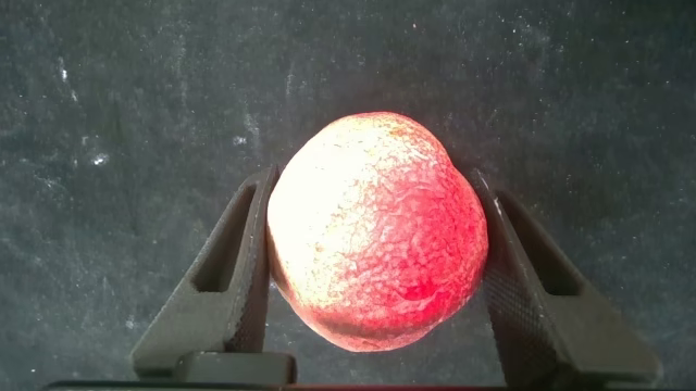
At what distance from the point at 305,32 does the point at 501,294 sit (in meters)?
0.107

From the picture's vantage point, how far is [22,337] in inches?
7.73

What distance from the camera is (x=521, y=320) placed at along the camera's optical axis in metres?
0.087

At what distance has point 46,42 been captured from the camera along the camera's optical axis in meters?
0.137

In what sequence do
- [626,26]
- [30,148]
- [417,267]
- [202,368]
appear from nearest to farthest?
[202,368] < [417,267] < [626,26] < [30,148]

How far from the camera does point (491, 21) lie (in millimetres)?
116

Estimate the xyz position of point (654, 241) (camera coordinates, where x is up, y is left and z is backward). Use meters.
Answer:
(-0.016, -0.119, -0.135)

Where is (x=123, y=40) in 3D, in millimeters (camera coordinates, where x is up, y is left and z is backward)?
(60, 85, -133)

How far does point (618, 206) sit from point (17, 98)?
0.245m

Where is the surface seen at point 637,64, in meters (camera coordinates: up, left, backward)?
(0.045, -0.096, -0.115)

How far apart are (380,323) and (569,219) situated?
9.4 centimetres

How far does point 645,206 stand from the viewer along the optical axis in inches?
5.15

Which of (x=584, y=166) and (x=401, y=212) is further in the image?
(x=584, y=166)

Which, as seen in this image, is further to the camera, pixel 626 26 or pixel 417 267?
pixel 626 26

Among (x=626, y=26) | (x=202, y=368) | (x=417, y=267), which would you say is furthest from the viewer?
(x=626, y=26)

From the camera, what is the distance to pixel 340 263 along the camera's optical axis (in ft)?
0.287

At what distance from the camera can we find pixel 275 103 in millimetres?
135

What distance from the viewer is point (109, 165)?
15.3cm

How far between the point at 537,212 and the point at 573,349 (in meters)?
0.076

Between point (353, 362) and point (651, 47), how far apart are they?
172 mm

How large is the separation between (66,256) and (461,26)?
0.672 feet

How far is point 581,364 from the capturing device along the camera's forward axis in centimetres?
6.9

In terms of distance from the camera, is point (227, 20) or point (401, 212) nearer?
point (401, 212)
